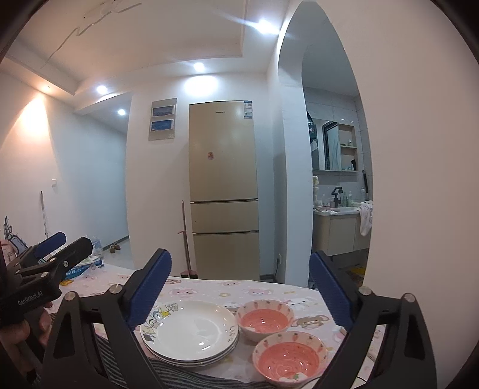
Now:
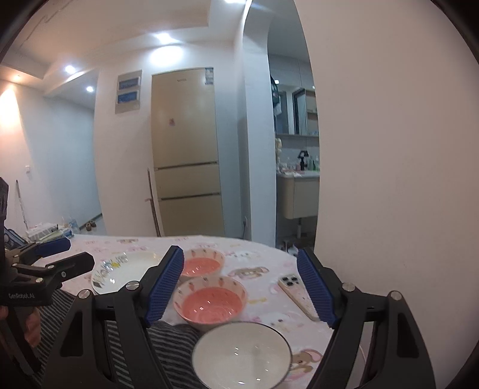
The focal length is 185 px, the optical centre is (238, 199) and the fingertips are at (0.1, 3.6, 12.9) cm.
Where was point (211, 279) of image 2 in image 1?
[285, 334]
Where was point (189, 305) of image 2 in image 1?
[263, 362]
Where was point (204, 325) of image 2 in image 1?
[281, 382]
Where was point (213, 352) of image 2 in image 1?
out of view
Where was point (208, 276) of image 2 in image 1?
[283, 332]
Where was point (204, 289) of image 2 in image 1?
[277, 344]
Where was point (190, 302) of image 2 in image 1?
[264, 358]
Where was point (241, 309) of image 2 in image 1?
[317, 362]
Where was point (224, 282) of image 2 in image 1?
[299, 336]
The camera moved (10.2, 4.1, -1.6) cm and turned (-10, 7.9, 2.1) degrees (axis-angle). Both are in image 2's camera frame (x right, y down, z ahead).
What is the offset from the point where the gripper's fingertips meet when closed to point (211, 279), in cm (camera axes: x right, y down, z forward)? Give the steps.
In image 1: (285, 334)
Lens distortion: too large to triangulate
Estimated depth ≈ 31.4 cm
Right of the camera ≈ -5.1 cm
Down from the camera ≈ 14.5 cm
From the fingertips = (right, down, depth) − fingertips = (-5.1, 14.5, 31.4) − (0.1, 3.6, 12.9) = (-5.2, 10.9, 18.5) cm
Between the fingers? no
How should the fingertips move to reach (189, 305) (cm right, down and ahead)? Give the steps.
In image 1: (263, 362)
Lens distortion: too large to triangulate
Estimated depth ≈ 27.1 cm
Right of the camera ≈ -8.5 cm
Down from the camera ≈ 18.2 cm
From the fingertips = (right, down, depth) − fingertips = (-8.5, 18.2, 27.1) − (0.1, 3.6, 12.9) = (-8.6, 14.6, 14.2) cm
Between the fingers? no
